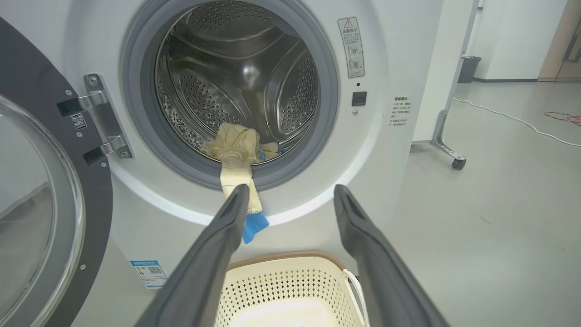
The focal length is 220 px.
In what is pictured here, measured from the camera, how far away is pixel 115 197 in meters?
0.404

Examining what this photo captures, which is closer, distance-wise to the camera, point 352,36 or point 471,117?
point 352,36

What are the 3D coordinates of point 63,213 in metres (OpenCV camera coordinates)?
(-0.267, 0.065, 0.249)

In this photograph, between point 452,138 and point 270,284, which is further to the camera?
point 452,138

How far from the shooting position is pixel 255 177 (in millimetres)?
434

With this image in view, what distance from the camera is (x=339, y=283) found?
1.544 feet

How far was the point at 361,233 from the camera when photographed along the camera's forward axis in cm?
7.6

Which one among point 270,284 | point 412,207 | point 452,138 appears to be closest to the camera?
point 270,284

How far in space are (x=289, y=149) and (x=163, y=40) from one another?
279 millimetres

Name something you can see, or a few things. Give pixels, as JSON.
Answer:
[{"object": "thin cable", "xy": [525, 123]}]

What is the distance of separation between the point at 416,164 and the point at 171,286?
1259mm

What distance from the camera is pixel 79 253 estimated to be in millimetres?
233

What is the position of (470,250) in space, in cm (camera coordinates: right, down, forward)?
(55.2, 28.2, 65.5)

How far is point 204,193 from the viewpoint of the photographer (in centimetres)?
43.9

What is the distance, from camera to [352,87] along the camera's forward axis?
1.162ft

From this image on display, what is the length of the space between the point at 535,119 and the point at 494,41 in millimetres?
1553

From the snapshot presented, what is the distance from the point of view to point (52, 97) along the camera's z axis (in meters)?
0.259

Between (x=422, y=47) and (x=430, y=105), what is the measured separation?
95.3cm
